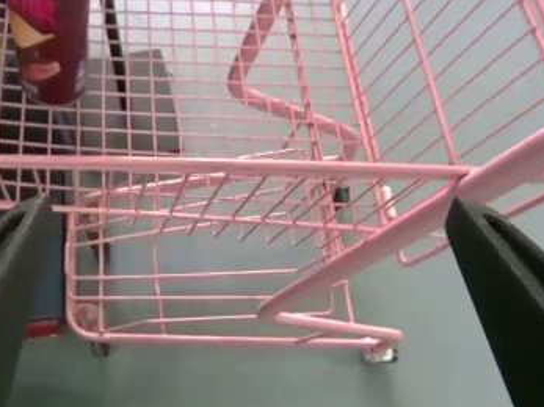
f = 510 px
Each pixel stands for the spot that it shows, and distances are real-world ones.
Prompt: What distance is there between the point at [474, 390] and the point at [239, 395]? Roughly is fine.
Response: 470 millimeters

Prompt: Estimate the distance between the camera and the point at [395, 359]. Roughly is fine.
Response: 1046 millimeters

Prompt: Is the point at [478, 124] or is the point at [486, 406] the farther one from the camera?
Response: the point at [478, 124]

Prompt: Tell me which of the point at [239, 395] and the point at [496, 232] is more distant from the lens.
Response: the point at [239, 395]

Prompt: What distance separates the point at [262, 384] from the camera? Roughly is fine.
Response: 994 millimeters

Prompt: Give an estimate of the distance between the point at [478, 124] and the point at [395, 359]. Roughly is fine.
Response: 698 millimeters

Prompt: how far away is the point at [474, 390] from the camera in this shot
Roughly is fine.
Response: 1062 millimeters

